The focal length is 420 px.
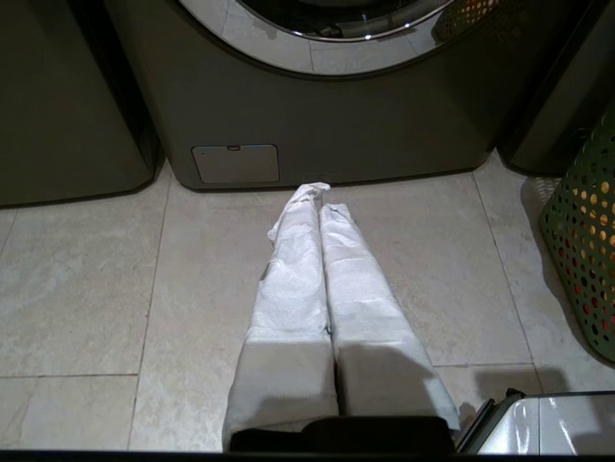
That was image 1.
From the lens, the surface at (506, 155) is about 36 in away.
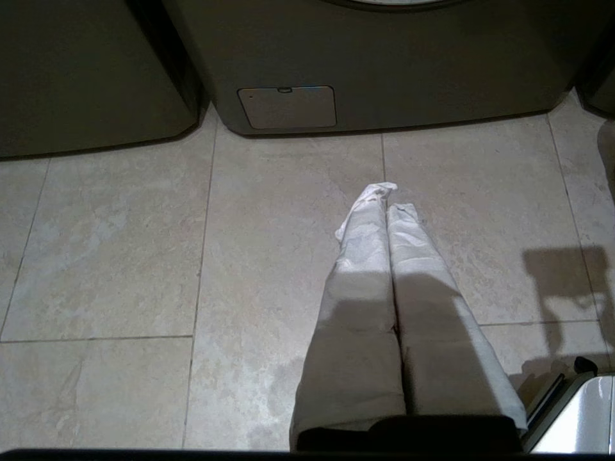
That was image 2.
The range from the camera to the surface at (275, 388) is 26 in.
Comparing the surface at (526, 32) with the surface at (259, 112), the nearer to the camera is the surface at (526, 32).
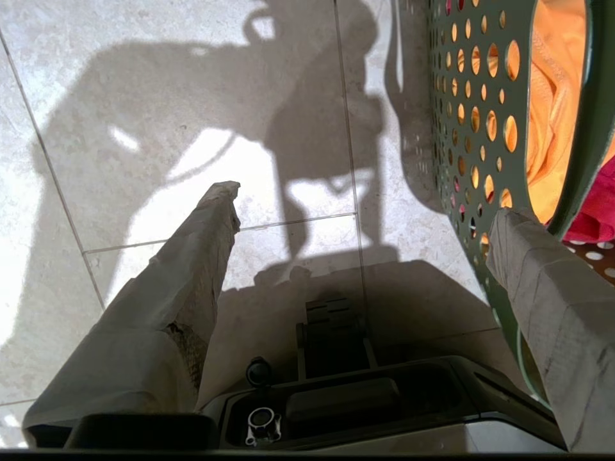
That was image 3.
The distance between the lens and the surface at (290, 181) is 20 in.
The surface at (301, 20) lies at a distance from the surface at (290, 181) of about 7 in.
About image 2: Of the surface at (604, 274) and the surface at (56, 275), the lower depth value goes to the surface at (604, 274).
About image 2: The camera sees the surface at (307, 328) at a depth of 27 in.
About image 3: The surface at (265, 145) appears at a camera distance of 19 in.
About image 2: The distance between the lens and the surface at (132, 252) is 30 in.
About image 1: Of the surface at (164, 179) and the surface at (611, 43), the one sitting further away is the surface at (164, 179).
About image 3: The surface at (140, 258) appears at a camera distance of 20 in.
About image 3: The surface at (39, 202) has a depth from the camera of 19 in.
